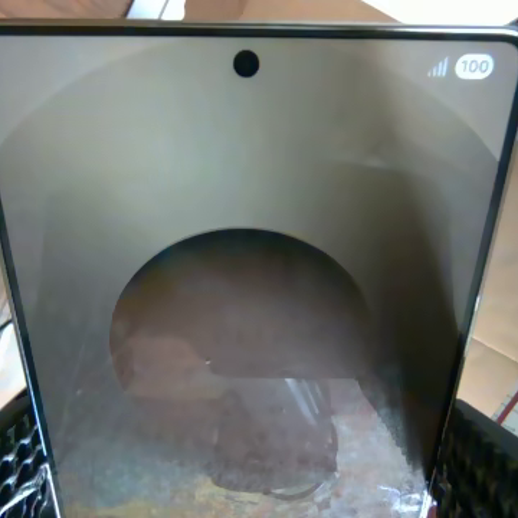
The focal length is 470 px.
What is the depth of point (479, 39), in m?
0.066
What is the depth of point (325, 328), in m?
0.084
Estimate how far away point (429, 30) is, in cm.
6.6
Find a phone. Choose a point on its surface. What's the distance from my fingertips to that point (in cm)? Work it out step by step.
Where the fingertips would meet: pixel (238, 425), depth ≈ 9.5 cm
Phone: pixel (246, 171), depth ≈ 7.4 cm
Ahead = object depth − fingertip depth = 7.4 − 9.5 = -2.1 cm
Right of the fingertips ≈ 0.2 cm
Down from the fingertips ≈ -4.7 cm
Distance = √(ahead² + right² + down²) = √((-2.1)² + 0.2² + (-4.7)²) = 5.2 cm
